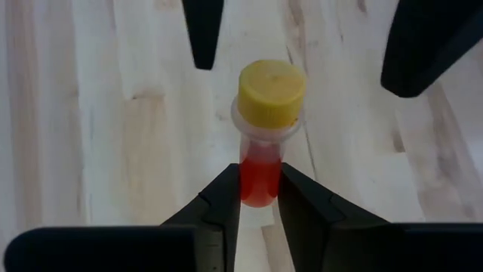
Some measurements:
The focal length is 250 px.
**What does the yellow cap measure across?**
1.6 cm

**Please estimate how far the small bottle @ [267, 103] lies from the yellow cap @ [272, 79].**
0.7 cm

